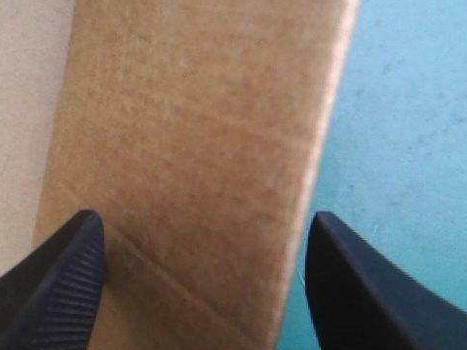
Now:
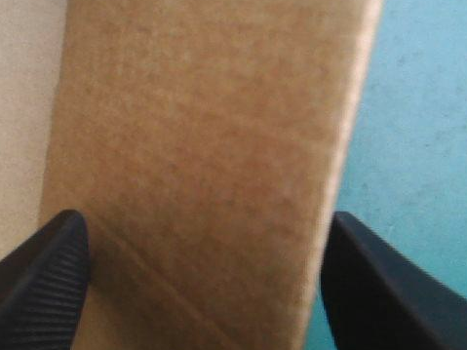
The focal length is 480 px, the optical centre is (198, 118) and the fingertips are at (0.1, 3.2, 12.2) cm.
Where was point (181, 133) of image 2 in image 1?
[176, 132]
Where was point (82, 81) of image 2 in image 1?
[84, 86]
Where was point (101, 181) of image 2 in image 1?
[100, 179]
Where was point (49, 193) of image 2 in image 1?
[49, 192]
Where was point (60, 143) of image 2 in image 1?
[62, 145]
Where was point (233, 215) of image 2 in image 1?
[222, 205]
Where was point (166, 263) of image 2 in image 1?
[160, 251]
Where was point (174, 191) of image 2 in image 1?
[168, 186]
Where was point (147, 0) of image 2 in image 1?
[148, 11]
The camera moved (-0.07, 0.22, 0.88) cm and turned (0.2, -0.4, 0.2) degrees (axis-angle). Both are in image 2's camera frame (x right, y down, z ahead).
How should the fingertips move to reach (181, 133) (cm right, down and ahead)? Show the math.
Same point in image 1: (176, 132)
Lens distortion: small
With the camera's turn undone = (176, 132) rotated by (-0.2, 0.4, -0.2) degrees = (179, 134)
Parallax in x = 179 - 181 = -2 px, too small to triangulate
Depth ~ 10.3 cm
Right of the camera = (x - centre x) * depth / focal length = (181 - 198) * 10.3 / 480 = -0.4 cm
Down from the camera = (y - centre y) * depth / focal length = (133 - 118) * 10.3 / 480 = 0.3 cm
Offset = (right, down, depth) - fingertips = (-0.4, 0.3, 10.3) - (0.1, 3.2, 12.2) = (-0.5, -2.9, -1.9) cm
Would closing now pinch that exact spot? no
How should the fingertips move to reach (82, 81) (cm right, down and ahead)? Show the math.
Same point in image 1: (84, 86)
Lens distortion: small
With the camera's turn undone = (84, 86) rotated by (-0.2, 0.4, -0.2) degrees = (87, 88)
Parallax in y = 88 - 81 = 7 px, too small to triangulate
Depth ~ 15.2 cm
Right of the camera = (x - centre x) * depth / focal length = (82 - 198) * 15.2 / 480 = -3.7 cm
Down from the camera = (y - centre y) * depth / focal length = (81 - 118) * 15.2 / 480 = -1.2 cm
Offset = (right, down, depth) - fingertips = (-3.7, -1.2, 15.2) - (0.1, 3.2, 12.2) = (-3.8, -4.4, 3.0) cm
Would closing now pinch that exact spot? no
